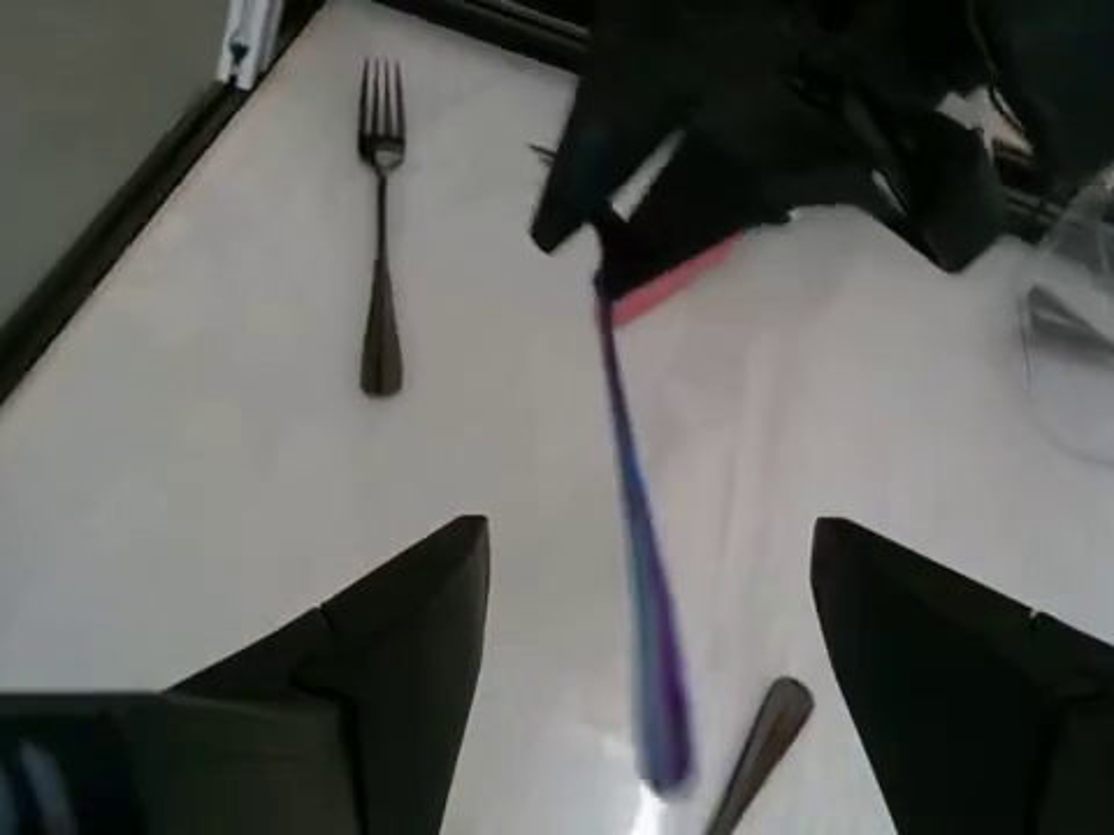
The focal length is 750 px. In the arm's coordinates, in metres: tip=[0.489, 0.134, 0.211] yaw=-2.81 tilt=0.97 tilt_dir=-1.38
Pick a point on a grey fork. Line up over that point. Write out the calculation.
Grey fork: pixel (381, 96)
Going straight down, the gripper lands at: (502, 777)
Gap right in the image ≈ -0.096 m
Gap up in the image ≈ 0.343 m
Image right, in the arm's axes = (cos(yaw), sin(yaw)) = (cos(-2.81), sin(-2.81)) = (-0.946, -0.326)
Image up, in the arm's axes = (-sin(yaw), cos(yaw)) = (0.326, -0.946)
Move = gap right × image right + gap up × image up = -0.096 × (-0.946, -0.326) + 0.343 × (0.326, -0.946) = (0.203, -0.293) m
New position = tip + move = (0.489, 0.134) + (0.203, -0.293) = (0.692, -0.159) m
Length of the move = √(0.203² + (-0.293)²) = 0.356 m
Lined up to begin with (within 0.02 m)? 0.356 ≥ 0.02, so no
